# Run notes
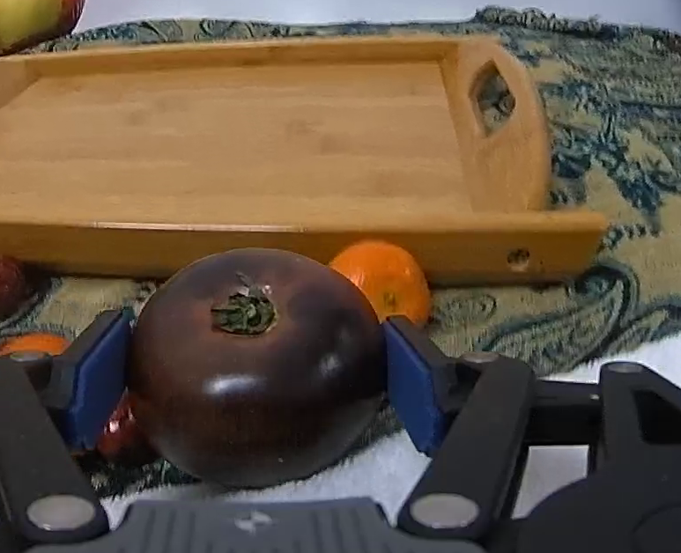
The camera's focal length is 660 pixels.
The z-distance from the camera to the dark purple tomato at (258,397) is 12 cm.
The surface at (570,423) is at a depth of 9 cm.
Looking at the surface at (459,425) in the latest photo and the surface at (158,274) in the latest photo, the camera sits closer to the surface at (459,425) in the latest photo.
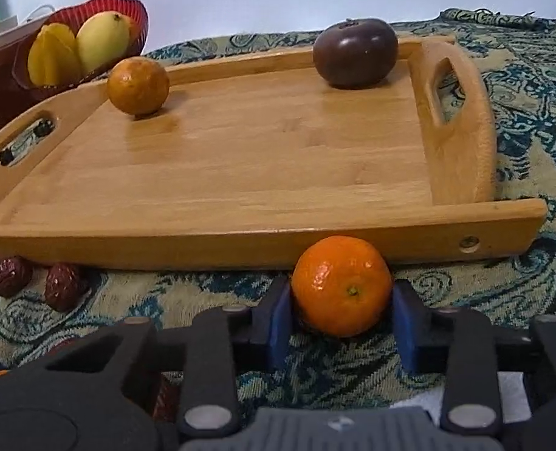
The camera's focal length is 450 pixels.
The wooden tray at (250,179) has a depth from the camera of 25 cm.
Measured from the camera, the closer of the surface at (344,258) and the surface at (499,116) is the surface at (344,258).
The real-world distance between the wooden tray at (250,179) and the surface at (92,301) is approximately 11 cm.
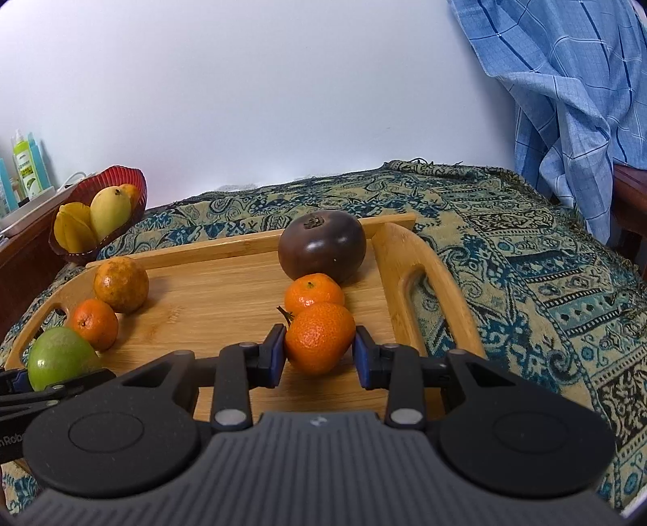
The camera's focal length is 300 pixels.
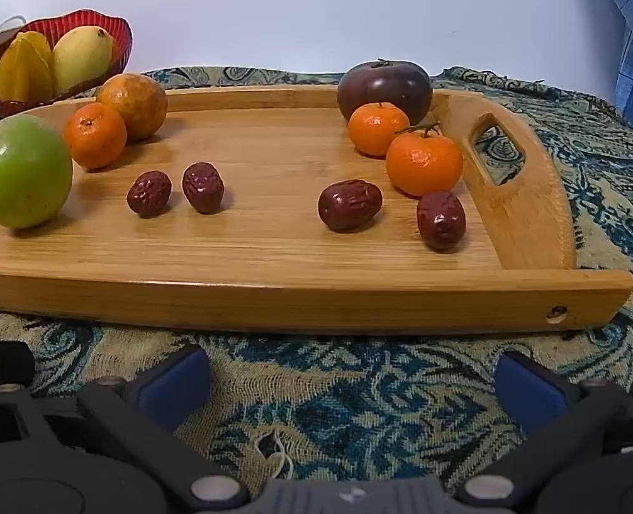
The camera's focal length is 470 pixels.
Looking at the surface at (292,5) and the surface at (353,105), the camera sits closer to the surface at (353,105).
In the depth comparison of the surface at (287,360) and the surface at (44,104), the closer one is the surface at (287,360).
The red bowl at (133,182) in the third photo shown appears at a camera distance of 46 cm.
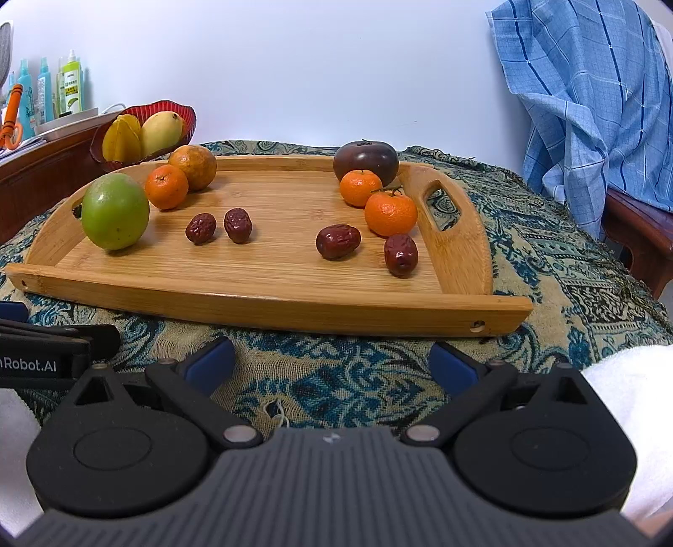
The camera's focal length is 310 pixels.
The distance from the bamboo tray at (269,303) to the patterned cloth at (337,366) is 5 cm.
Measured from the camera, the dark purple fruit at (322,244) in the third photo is 20 cm away.
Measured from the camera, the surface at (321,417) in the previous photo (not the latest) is 15 cm away.
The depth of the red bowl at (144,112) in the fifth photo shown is 54 cm.
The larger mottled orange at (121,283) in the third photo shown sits 21 cm from the camera.
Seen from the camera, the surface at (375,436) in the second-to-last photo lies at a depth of 14 cm.
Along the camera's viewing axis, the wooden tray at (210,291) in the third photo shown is 24 cm out.
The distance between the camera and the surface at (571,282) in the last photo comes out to 21 cm.
